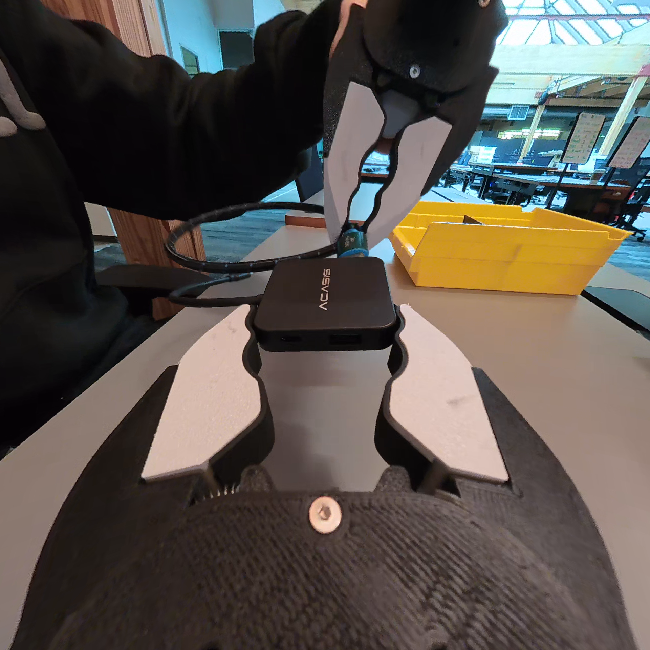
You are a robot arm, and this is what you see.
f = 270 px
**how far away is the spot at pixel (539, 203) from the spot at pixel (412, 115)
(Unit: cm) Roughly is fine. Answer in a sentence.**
The distance separating the spot at pixel (412, 115) and the spot at pixel (539, 203) is roughly 524 centimetres.

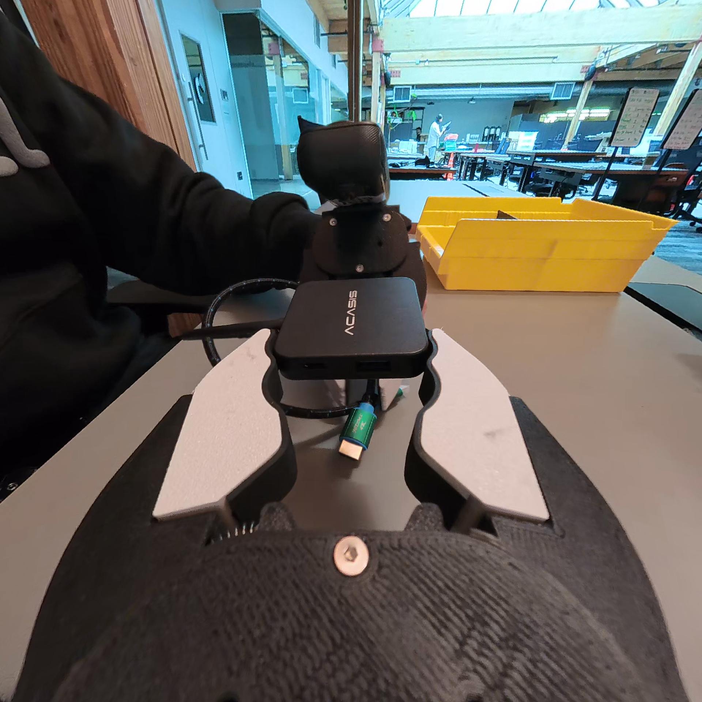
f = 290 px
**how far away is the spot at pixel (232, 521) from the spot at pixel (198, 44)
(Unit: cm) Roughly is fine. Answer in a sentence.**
The distance separating the spot at pixel (198, 44) and the spot at pixel (232, 521) is roughly 559 centimetres.

